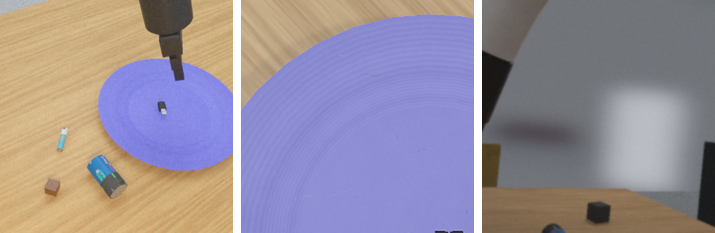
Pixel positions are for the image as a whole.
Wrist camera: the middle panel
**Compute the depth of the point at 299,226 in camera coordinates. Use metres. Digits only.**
0.232

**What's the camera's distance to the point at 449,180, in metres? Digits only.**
0.229

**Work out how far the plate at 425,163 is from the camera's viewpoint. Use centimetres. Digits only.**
23.3

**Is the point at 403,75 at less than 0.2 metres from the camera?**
no

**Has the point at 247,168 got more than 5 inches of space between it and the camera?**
yes

